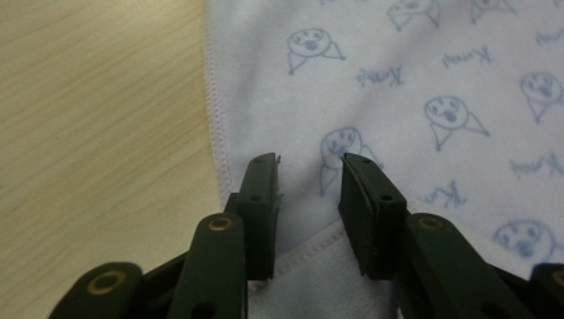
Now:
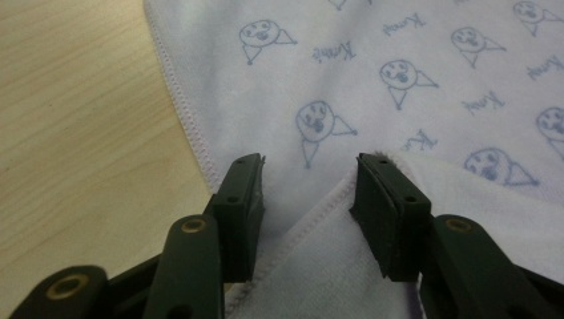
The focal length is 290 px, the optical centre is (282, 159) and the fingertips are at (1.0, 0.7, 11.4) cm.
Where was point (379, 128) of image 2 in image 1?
[409, 166]
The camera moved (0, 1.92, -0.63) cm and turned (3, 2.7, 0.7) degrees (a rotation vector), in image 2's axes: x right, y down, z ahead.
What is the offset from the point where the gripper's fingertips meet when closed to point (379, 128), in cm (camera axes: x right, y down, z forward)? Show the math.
In image 1: (409, 166)
Lens distortion: small
With the camera's turn undone = (409, 166) rotated by (-3, -2.7, -0.7) degrees = (393, 180)
Parallax in y = 180 - 128 = 52 px
Pixels from centre = 180 - 159 = 21 px
Depth = (focal length × move down - pixels from centre × move ahead) / parallax = (290 × 1.92 - 21 × (-0.63)) / 52 = (556.8 - (-13.23)) / 52 = 570.03 / 52 = 11.0 cm
Right of the camera = (x - centre x) × depth / focal length = (379 - 282) × 11.0 / 290 = 3.7 cm
Down from the camera = (y - centre y) × depth / focal length = (128 - 159) × 11.0 / 290 = -1.2 cm
From the fingertips = (right, down, depth) - fingertips = (3.7, -1.2, 11.0) - (1.0, 0.7, 11.4) = (2.7, -1.9, -0.4) cm
Between the fingers? no
